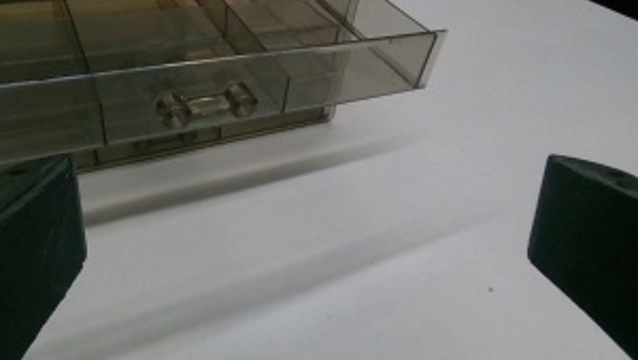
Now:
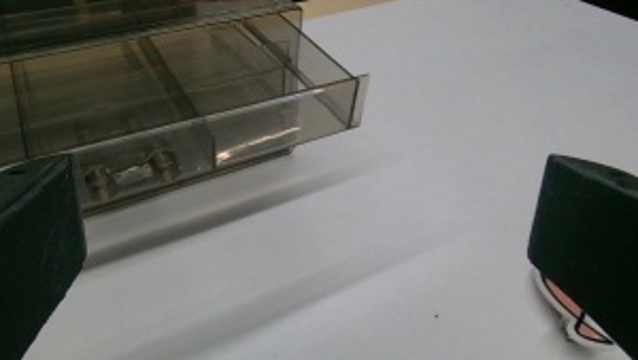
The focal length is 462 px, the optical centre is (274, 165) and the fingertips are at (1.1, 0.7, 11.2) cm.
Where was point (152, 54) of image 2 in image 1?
out of view
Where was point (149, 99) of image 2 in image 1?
[203, 39]
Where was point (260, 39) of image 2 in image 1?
out of view
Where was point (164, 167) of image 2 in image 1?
[241, 100]
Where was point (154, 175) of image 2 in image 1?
[230, 108]
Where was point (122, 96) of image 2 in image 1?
[174, 34]
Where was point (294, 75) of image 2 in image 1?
[350, 33]
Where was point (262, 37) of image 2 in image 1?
out of view
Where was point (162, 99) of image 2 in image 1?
[217, 40]
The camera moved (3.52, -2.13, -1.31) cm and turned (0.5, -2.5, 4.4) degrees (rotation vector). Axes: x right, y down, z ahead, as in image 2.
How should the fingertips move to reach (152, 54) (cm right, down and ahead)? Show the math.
Match in image 1: out of view, so can't triangulate
Estimated depth: about 24.2 cm
Right of the camera = (x - centre x) * depth / focal length = (152 - 274) * 24.2 / 462 = -6.4 cm
Down from the camera = (y - centre y) * depth / focal length = (54 - 165) * 24.2 / 462 = -5.8 cm
Offset = (right, down, depth) - fingertips = (-6.4, -5.8, 24.2) - (1.1, 0.7, 11.2) = (-7.5, -6.5, 13.0) cm
Between the fingers? no
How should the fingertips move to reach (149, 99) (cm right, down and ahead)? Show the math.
Match in image 1: (203, 39)
Lens distortion: small
Without the rotation = (203, 39) rotated by (-0.5, 2.5, -4.4) degrees = (214, 49)
Parallax in x = 214 - 149 = 65 px
Pixels from centre = 214 - 274 = -60 px
Depth = (focal length * move right - pixels from centre * move ahead) / parallax = (462 * 3.52 - (-60) * (-1.31)) / 65 = (1626.24 - 78.6) / 65 = 1547.64 / 65 = 23.8 cm
Right of the camera = (x - centre x) * depth / focal length = (149 - 274) * 23.8 / 462 = -6.4 cm
Down from the camera = (y - centre y) * depth / focal length = (99 - 165) * 23.8 / 462 = -3.4 cm
Offset = (right, down, depth) - fingertips = (-6.4, -3.4, 23.8) - (1.1, 0.7, 11.2) = (-7.5, -4.1, 12.6) cm
Between the fingers? no
